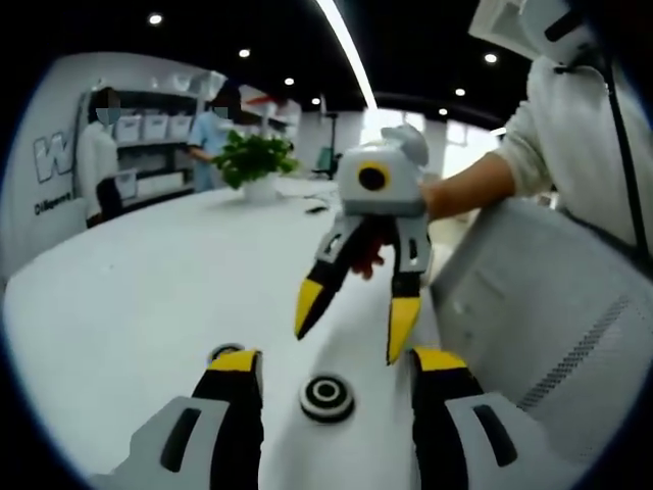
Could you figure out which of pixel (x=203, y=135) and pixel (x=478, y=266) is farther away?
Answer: Pixel (x=203, y=135) is the farther one.
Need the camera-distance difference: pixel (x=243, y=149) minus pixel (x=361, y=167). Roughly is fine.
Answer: Estimated 531 mm.
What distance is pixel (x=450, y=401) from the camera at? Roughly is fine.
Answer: Approximately 54 mm.
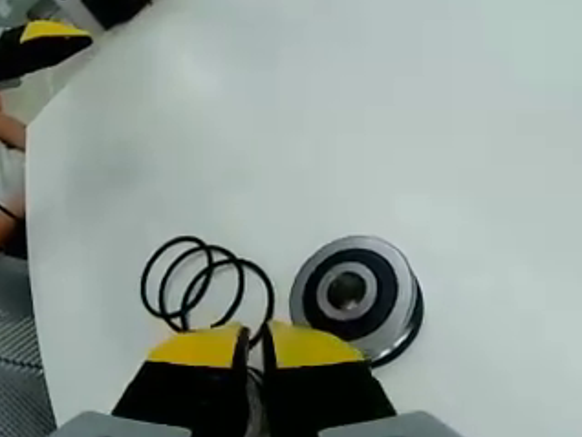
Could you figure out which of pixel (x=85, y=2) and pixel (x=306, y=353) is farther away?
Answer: Pixel (x=85, y=2) is the farther one.
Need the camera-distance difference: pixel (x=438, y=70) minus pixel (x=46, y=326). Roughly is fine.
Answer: Estimated -30 mm.
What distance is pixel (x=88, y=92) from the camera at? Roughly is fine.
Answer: Approximately 382 mm.
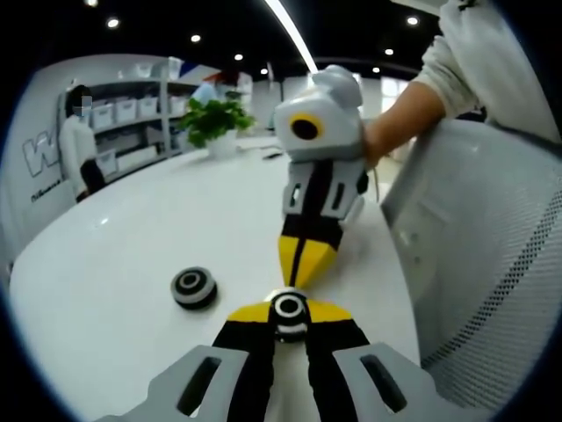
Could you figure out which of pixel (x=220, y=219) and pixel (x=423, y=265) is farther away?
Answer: Pixel (x=220, y=219) is the farther one.
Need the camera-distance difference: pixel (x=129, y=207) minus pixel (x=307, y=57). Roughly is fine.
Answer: Estimated -2689 mm.
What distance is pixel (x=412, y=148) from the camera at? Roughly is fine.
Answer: Approximately 261 mm.
